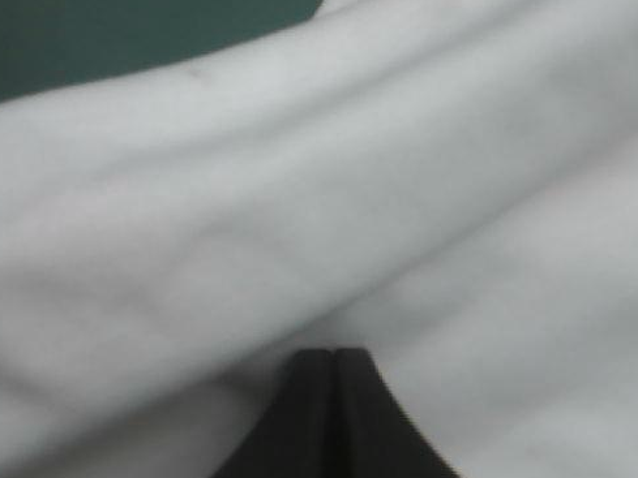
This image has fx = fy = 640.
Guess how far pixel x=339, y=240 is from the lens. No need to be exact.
116mm

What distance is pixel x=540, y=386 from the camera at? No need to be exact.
130mm

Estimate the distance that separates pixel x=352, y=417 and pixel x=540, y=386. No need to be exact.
56mm

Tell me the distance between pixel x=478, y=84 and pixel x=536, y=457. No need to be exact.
75mm

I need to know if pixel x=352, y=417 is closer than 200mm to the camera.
yep

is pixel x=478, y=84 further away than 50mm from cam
yep

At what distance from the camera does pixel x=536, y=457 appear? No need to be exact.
129mm

